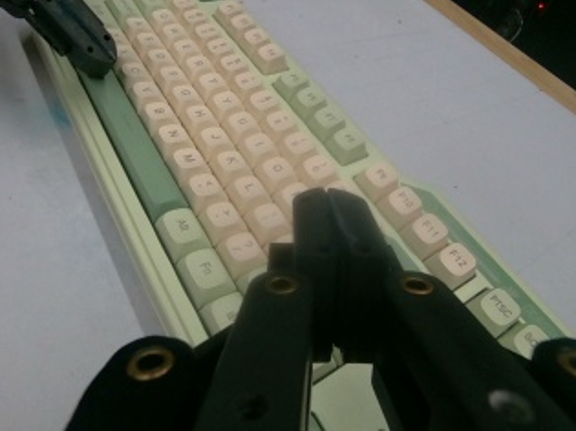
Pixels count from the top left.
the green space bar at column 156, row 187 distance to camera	184 mm
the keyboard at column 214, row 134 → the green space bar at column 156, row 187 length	45 mm
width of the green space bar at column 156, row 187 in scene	17 mm
